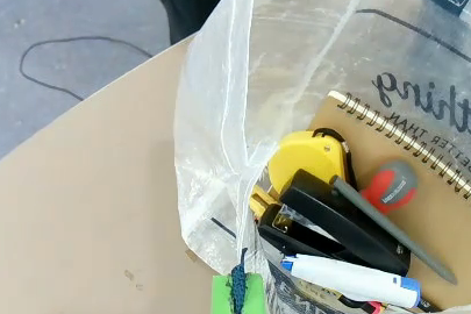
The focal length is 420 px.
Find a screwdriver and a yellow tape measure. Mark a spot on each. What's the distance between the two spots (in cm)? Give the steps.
Screwdriver: at (393, 185), depth: about 30.5 cm
Yellow tape measure: at (308, 156), depth: about 31.0 cm
Difference in the image plane: about 6.8 cm
Depth difference = 31.0 - 30.5 = 0.5 cm
Distance = sqrt(difference in the image plane^2 + depth difference^2) = sqrt(6.8^2 + 0.5^2) = 6.8 cm
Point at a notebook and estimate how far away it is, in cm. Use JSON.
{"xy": [469, 214], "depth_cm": 29.2}
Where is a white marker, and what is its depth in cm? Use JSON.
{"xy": [347, 280], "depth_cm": 29.6}
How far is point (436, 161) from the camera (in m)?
0.285
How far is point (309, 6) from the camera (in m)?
0.243
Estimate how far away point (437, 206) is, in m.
0.301
